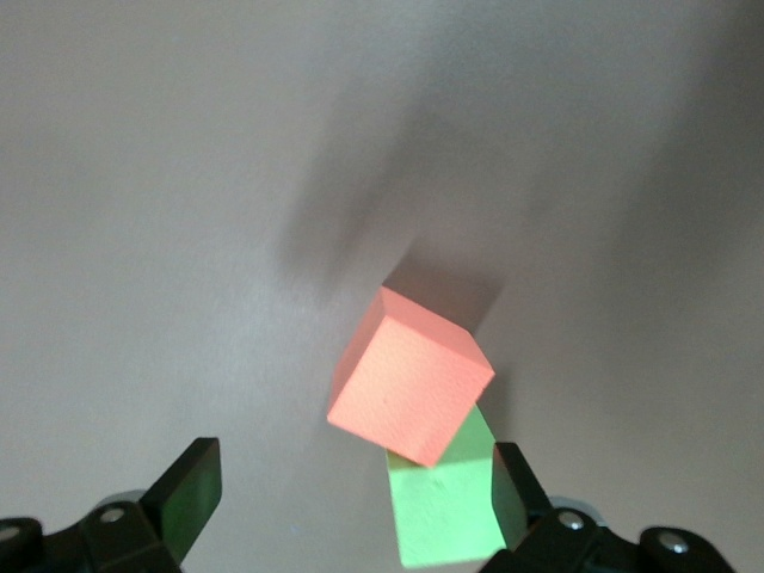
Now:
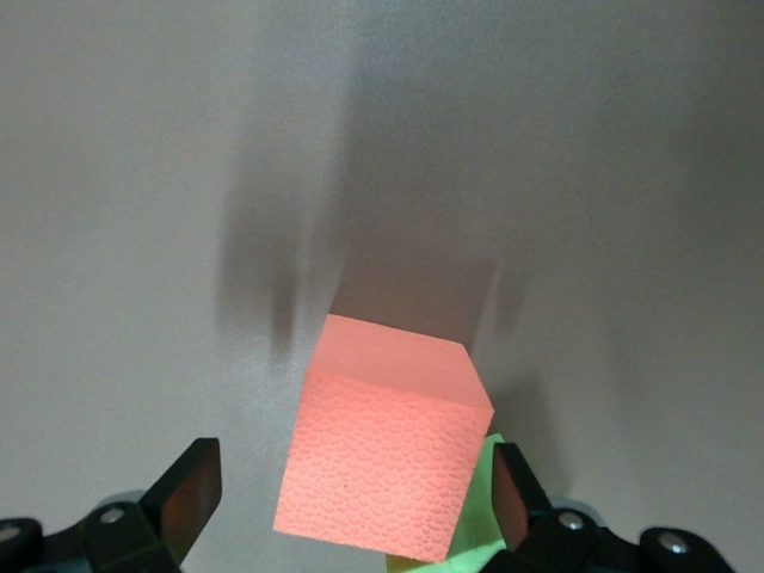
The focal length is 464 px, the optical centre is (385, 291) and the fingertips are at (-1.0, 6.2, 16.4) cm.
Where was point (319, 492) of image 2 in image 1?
[365, 400]
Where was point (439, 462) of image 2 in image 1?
[450, 398]
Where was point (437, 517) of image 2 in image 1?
[437, 435]
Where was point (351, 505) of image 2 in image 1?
[384, 414]
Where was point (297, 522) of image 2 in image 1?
[345, 419]
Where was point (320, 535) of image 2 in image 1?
[357, 431]
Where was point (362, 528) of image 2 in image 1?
[386, 432]
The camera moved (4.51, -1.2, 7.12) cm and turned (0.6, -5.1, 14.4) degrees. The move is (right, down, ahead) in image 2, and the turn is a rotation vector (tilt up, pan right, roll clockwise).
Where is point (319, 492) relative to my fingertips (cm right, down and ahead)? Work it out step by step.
Same point in image 1: (365, 400)
Lens distortion: small
With the camera's turn undone = (365, 400) rotated by (-0.6, 5.1, -14.4) degrees = (434, 402)
Parallax in x = 434 - 319 = 115 px
Pixels from centre = 434 - 385 = 49 px
Depth = (focal length · move right - pixels from centre · move ahead) / parallax = (464 · 4.51 - 49 · 7.12) / 115 = (2092.64 - 348.88) / 115 = 1743.76 / 115 = 15.2 cm
Right of the camera = (x - centre x) · depth / focal length = (319 - 385) · 15.2 / 464 = -2.2 cm
Down from the camera = (y - centre y) · depth / focal length = (492 - 291) · 15.2 / 464 = 6.6 cm
Offset = (right, down, depth) - fingertips = (-2.2, 6.6, 15.2) - (-1.0, 6.2, 16.4) = (-1.2, 0.4, -1.2) cm
Would the fingertips close on that exact spot? yes
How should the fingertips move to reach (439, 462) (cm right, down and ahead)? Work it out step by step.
Same point in image 1: (450, 398)
Lens distortion: small
With the camera's turn undone = (450, 398) rotated by (-0.6, 5.1, -14.4) degrees = (518, 380)
Parallax in y = 380 - 462 = -82 px
Pixels from centre = 380 - 291 = 89 px
Depth = (focal length · move down - pixels from centre · move ahead) / parallax = (464 · (-1.2) - 89 · 7.12) / (-82) = (-556.8 - 633.68) / (-82) = -1190.48 / (-82) = 14.5 cm
Right of the camera = (x - centre x) · depth / focal length = (439 - 385) · 14.5 / 464 = 1.7 cm
Down from the camera = (y - centre y) · depth / focal length = (462 - 291) · 14.5 / 464 = 5.3 cm
Offset = (right, down, depth) - fingertips = (1.7, 5.3, 14.5) - (-1.0, 6.2, 16.4) = (2.7, -0.9, -1.9) cm
Would the fingertips close on that exact spot? maybe
